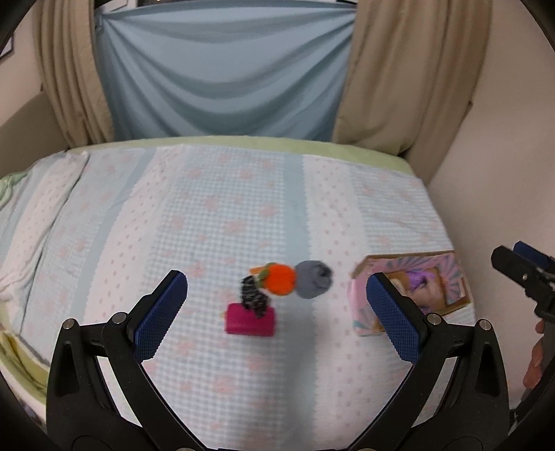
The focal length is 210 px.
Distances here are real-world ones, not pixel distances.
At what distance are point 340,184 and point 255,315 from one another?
20.09 inches

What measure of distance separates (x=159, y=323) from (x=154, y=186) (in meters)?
0.677

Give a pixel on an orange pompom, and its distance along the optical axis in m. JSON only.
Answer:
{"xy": [279, 279], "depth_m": 0.446}

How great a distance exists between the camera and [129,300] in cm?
39.8

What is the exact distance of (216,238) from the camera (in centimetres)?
53.8

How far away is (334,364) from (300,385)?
0.282ft

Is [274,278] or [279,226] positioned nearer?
[274,278]

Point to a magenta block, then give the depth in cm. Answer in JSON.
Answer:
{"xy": [250, 319], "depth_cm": 39.0}

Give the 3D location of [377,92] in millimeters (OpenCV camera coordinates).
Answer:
(394, -484, 674)

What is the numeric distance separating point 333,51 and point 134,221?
3.379ft

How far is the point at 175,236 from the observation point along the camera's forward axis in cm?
52.7

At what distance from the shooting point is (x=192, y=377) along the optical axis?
32.0 centimetres

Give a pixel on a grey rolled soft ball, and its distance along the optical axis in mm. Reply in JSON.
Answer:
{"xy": [313, 279], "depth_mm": 433}

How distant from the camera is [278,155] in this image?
0.765m

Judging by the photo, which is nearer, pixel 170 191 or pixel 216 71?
pixel 170 191

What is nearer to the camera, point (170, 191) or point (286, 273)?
point (286, 273)

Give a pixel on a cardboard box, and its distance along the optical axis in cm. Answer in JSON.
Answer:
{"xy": [360, 312], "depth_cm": 41.6}

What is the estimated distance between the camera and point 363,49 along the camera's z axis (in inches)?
21.97

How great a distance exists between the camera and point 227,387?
0.318 m

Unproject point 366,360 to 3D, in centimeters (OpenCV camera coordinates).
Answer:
(20.1, 32.6, 36.8)

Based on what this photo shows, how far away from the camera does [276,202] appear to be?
633 millimetres
